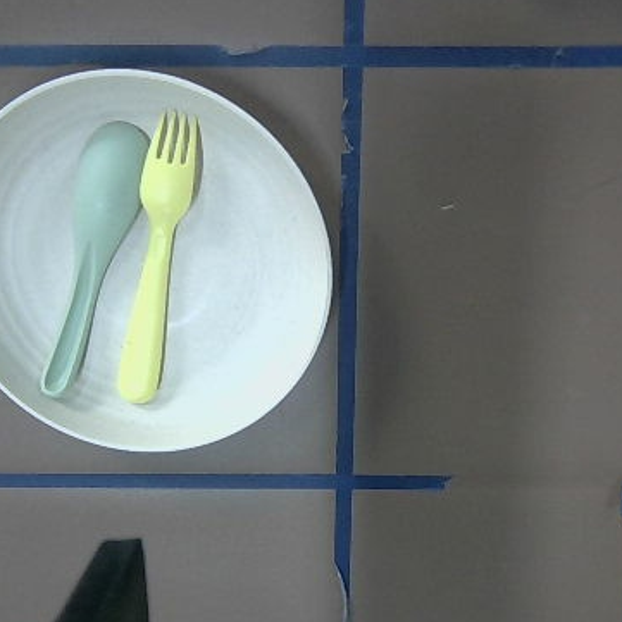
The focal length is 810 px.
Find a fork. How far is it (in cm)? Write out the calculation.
Position in the image: (155, 276)
Edges: (127, 400), (183, 114)
Apparent size = √((183 − 127)² + (400 − 114)²) = 291 px
True size ≈ 15.5 cm
Depth = focal length × true size / apparent size = 810 × 15.5 / 291 = 43.1 cm
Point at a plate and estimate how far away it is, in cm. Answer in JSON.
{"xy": [247, 293], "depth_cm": 43.1}
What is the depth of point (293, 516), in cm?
48.6
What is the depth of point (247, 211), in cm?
41.5
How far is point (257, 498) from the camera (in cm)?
48.2
